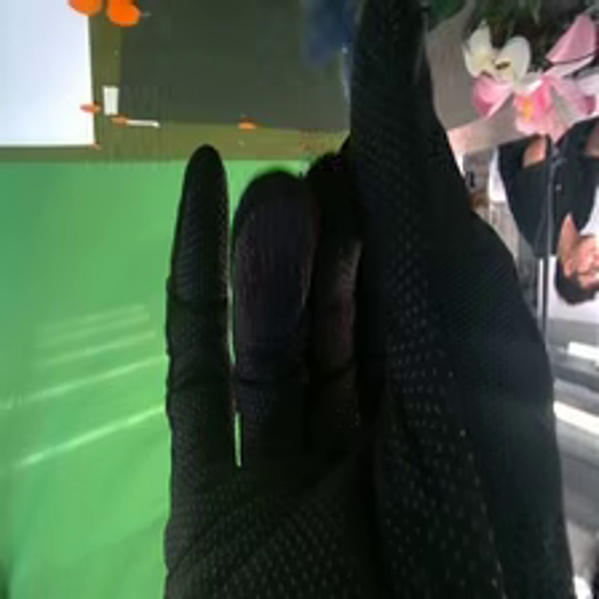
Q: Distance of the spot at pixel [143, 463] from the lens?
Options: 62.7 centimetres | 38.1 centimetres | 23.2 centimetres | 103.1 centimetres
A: 103.1 centimetres
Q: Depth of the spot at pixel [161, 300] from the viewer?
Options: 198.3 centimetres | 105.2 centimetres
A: 105.2 centimetres
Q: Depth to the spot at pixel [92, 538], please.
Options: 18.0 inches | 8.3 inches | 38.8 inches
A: 38.8 inches
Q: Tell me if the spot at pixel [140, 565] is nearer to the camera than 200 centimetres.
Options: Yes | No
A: Yes
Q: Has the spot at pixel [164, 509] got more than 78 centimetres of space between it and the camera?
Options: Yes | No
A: Yes
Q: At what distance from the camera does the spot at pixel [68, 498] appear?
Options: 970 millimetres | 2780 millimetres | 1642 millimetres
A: 970 millimetres
